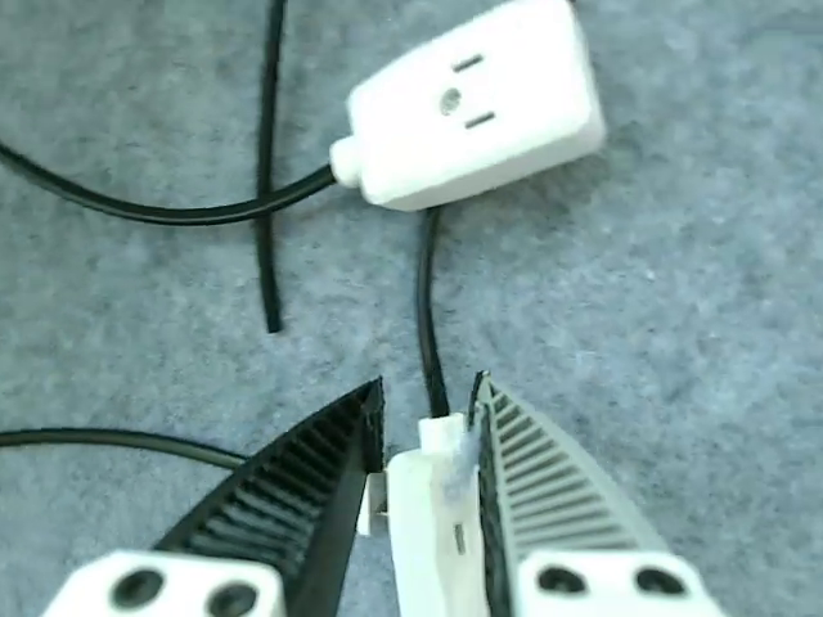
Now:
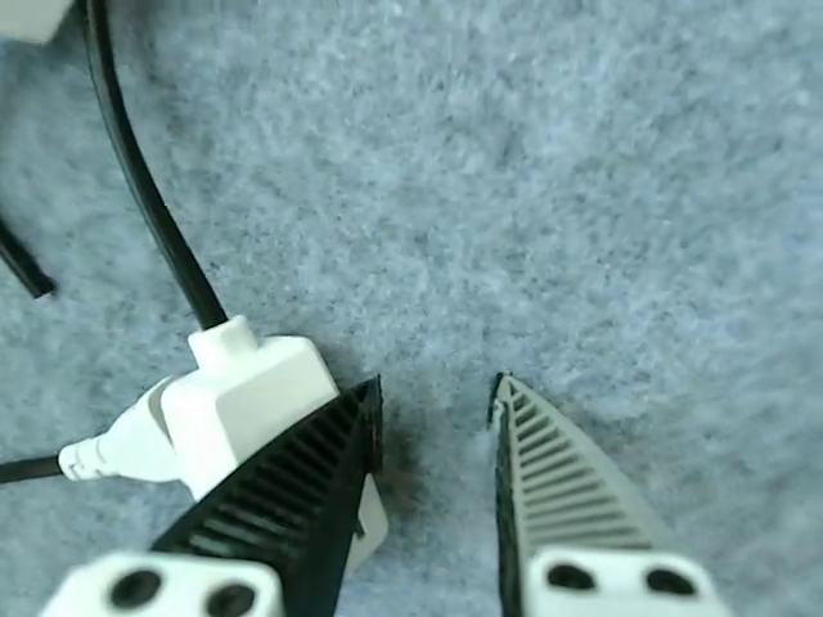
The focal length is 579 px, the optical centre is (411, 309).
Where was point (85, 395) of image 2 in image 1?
[255, 413]
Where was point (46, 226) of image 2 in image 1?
[305, 286]
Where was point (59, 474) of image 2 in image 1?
[194, 461]
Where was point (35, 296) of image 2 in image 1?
[269, 331]
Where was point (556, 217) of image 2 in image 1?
[694, 456]
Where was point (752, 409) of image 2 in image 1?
out of view
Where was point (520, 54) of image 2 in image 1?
[719, 340]
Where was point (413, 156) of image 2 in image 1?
[608, 367]
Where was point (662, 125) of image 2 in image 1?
[799, 430]
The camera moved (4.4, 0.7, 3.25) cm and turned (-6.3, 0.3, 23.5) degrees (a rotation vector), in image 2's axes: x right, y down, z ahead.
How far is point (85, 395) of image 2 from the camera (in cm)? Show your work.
Same point in image 1: (255, 413)
Lens distortion: small
Corrected for the turn = (255, 413) rotated by (6.3, -0.3, -23.5) degrees = (296, 403)
Shift in x = 296 - 85 = 211 px
Pixels from centre = 296 - 411 = -115 px
Depth = (focal length * move right - pixels from centre * move ahead) / shift = (579 * 4.4 - (-115) * 3.25) / 211 = (2547.6 - (-373.75)) / 211 = 2921.35 / 211 = 13.8 cm
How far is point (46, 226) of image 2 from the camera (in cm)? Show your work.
Same point in image 1: (305, 286)
Lens distortion: small
Corrected for the turn = (305, 286) rotated by (6.3, -0.3, -23.5) degrees = (288, 269)
Shift in x = 288 - 46 = 242 px
Pixels from centre = 288 - 411 = -123 px
Depth = (focal length * move right - pixels from centre * move ahead) / shift = (579 * 4.4 - (-123) * 3.25) / 242 = (2547.6 - (-399.75)) / 242 = 2947.35 / 242 = 12.2 cm
